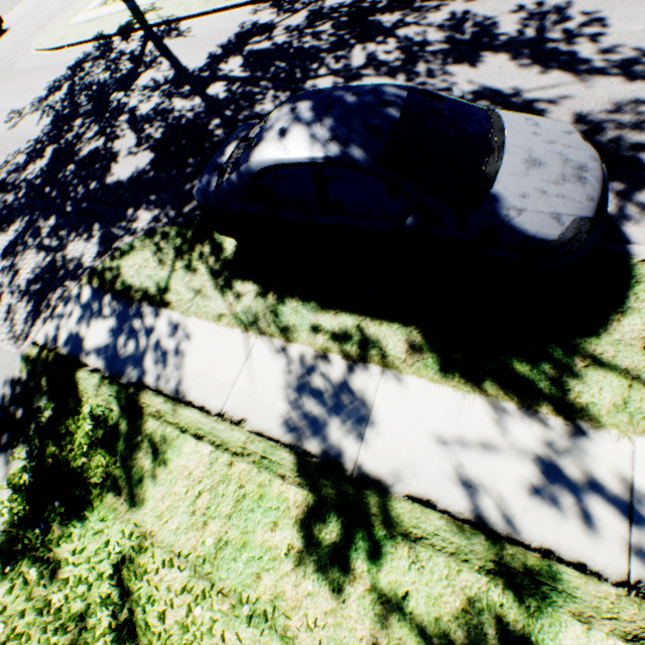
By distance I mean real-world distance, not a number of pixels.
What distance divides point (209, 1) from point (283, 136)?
1298 centimetres

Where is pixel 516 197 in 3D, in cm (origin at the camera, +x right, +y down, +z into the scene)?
(187, -121, 311)

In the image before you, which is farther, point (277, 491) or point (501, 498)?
point (277, 491)

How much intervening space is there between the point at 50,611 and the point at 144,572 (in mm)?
1247

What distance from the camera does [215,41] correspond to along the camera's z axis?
10.0 m

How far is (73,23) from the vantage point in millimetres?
16312

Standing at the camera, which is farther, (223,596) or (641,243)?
(641,243)

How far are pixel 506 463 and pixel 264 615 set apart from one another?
8.73ft

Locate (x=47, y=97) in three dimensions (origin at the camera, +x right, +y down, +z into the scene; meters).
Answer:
(-10.41, -8.54, 12.23)

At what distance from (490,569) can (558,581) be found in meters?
0.48

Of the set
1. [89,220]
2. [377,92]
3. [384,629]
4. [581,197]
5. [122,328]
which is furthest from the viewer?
[89,220]

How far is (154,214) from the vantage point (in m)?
6.59

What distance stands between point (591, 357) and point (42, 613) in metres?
6.48

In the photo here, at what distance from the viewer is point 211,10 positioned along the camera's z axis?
36.9ft

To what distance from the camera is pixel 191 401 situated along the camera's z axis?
4.23 meters

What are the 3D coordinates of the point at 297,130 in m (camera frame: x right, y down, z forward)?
(-0.28, -2.17, 3.64)

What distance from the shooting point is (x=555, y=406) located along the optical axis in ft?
10.0

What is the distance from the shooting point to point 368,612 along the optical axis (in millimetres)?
2848

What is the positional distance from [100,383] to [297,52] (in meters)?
8.77

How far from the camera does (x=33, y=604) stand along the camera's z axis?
12.1 ft

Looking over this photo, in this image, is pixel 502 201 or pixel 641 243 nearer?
pixel 502 201

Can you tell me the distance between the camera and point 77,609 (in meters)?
3.55

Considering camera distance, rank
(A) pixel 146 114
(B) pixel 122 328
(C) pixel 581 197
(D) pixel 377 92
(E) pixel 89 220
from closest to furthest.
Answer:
(C) pixel 581 197 < (D) pixel 377 92 < (B) pixel 122 328 < (E) pixel 89 220 < (A) pixel 146 114
